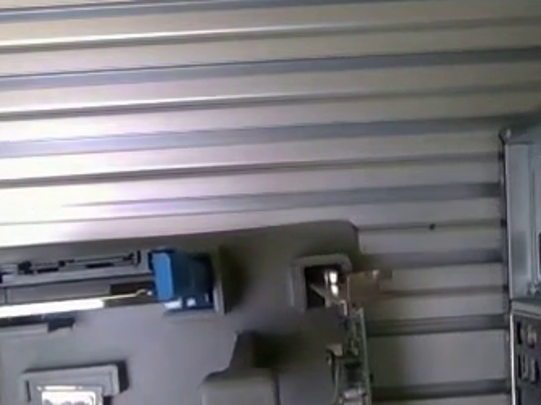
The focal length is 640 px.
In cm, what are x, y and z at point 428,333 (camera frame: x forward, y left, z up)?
(37.3, -9.4, -7.8)

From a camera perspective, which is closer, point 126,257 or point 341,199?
point 126,257

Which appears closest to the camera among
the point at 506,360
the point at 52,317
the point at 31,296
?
the point at 31,296

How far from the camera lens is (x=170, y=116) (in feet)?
1.257

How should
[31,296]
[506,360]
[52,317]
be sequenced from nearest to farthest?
[31,296] → [52,317] → [506,360]

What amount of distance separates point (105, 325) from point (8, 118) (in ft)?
0.444

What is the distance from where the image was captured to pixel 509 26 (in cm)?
38.8

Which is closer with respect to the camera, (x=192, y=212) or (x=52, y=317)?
(x=52, y=317)

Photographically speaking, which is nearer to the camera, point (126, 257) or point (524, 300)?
point (126, 257)

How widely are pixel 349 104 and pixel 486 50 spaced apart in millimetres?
87

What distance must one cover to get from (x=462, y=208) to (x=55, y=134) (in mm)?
244

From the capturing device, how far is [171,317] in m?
0.351

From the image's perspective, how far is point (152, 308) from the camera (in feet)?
1.197

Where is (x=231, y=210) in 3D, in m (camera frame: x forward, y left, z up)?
(0.378, 0.023, -0.005)

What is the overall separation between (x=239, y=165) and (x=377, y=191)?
0.082 meters

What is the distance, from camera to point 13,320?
13.24 inches

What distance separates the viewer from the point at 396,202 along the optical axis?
37.9 cm

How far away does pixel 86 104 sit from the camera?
0.384 m

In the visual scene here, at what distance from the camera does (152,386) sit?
36.2 cm

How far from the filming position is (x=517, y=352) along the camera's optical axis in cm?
35.6

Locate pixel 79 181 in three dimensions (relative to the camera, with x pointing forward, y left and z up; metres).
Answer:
(0.380, 0.113, 0.012)

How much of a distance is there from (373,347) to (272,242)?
0.284 ft

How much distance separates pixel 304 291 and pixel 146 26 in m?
0.183
